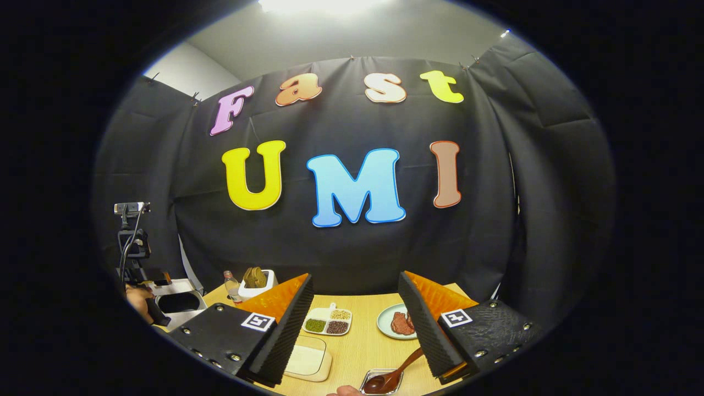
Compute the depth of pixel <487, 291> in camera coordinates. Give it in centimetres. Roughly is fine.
58 centimetres
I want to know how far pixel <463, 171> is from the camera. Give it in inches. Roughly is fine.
26 inches
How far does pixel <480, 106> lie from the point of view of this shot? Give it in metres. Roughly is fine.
0.60 metres
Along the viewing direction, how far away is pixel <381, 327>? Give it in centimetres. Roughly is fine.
42 centimetres
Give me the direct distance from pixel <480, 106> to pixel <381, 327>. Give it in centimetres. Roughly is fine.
117 centimetres
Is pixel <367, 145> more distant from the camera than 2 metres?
no
